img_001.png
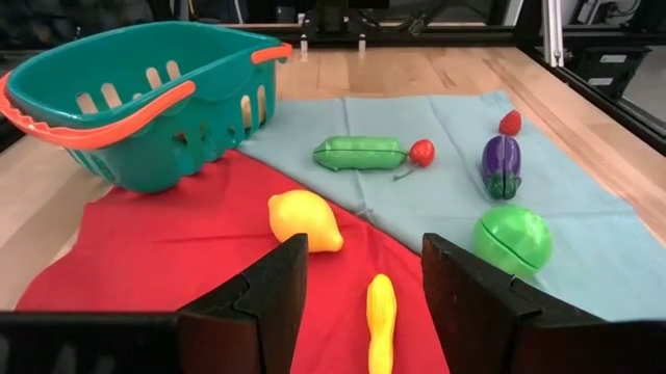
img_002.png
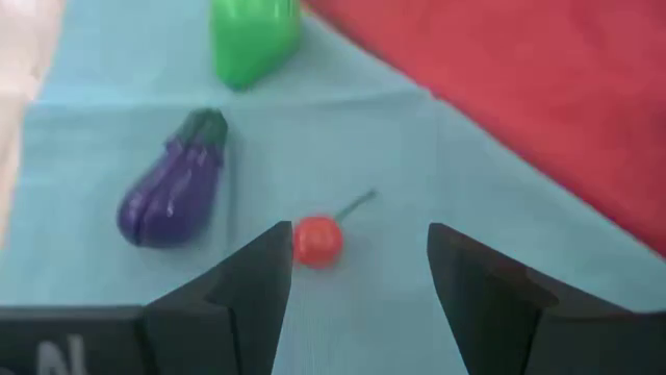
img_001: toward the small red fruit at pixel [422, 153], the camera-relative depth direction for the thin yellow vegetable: farther
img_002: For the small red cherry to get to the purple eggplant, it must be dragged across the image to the left.
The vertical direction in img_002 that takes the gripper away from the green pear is down.
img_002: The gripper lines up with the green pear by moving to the left.
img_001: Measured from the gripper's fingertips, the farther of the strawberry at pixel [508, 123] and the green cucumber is the strawberry.
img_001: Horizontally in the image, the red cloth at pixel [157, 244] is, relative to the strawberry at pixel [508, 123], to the left.
